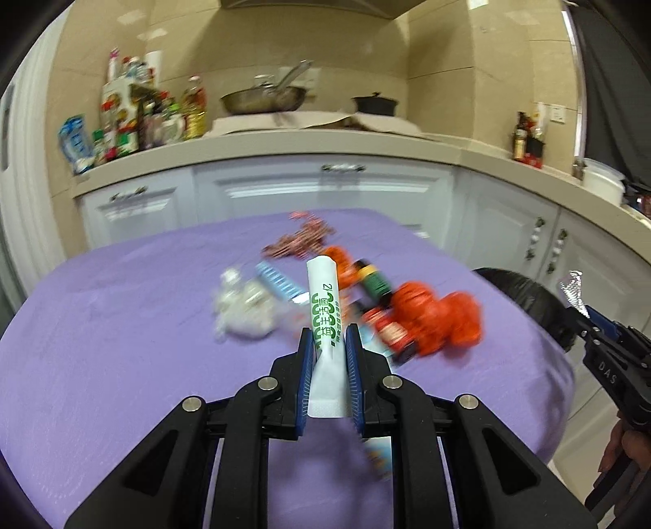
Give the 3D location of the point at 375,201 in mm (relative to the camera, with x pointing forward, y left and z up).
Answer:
(710, -136, 214)

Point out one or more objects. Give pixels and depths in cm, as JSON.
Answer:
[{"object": "white tube", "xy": [324, 301], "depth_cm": 12.8}, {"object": "purple tablecloth", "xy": [122, 326], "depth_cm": 19.7}]

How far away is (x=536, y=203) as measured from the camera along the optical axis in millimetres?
453

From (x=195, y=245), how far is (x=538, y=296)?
0.702 m

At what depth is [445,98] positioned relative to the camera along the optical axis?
782 mm

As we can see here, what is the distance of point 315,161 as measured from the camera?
600 mm

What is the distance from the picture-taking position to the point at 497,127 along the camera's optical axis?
0.720 m

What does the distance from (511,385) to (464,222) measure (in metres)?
0.716

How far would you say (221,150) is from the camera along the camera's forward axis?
51.2cm

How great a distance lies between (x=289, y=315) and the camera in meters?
0.236

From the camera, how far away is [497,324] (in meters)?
0.225

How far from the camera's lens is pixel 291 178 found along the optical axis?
0.616m

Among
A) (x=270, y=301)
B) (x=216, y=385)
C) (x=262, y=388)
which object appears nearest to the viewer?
(x=262, y=388)

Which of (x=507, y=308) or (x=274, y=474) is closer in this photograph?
(x=274, y=474)

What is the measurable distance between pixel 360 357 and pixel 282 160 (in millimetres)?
594

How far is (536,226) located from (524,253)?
0.098 metres

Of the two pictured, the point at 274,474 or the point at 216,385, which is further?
the point at 216,385

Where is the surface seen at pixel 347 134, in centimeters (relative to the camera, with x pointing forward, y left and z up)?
(56.8, -4.6, 35.7)
